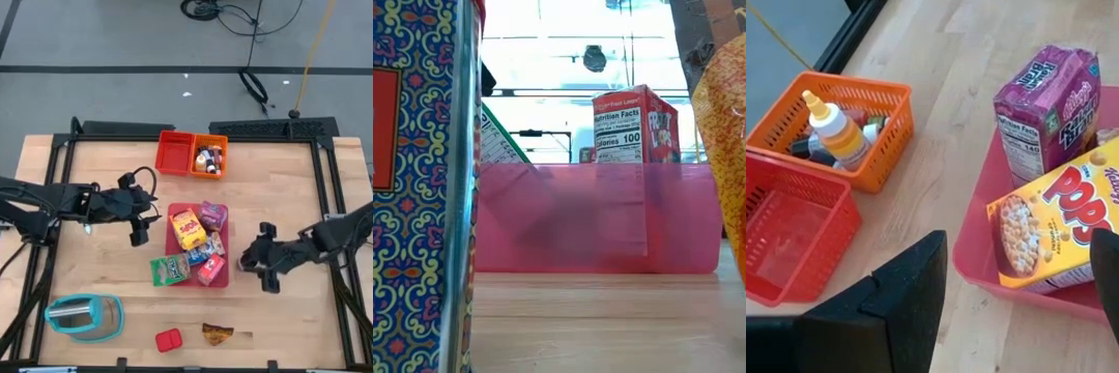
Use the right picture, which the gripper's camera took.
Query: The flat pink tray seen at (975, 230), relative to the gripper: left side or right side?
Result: left
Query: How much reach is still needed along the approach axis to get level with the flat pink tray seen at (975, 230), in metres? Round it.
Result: 0.15
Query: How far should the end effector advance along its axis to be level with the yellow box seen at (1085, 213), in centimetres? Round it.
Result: 12
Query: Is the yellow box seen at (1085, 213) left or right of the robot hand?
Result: right
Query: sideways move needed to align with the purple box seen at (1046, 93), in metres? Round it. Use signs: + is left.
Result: -0.03
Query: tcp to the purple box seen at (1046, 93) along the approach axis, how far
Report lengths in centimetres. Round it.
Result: 14
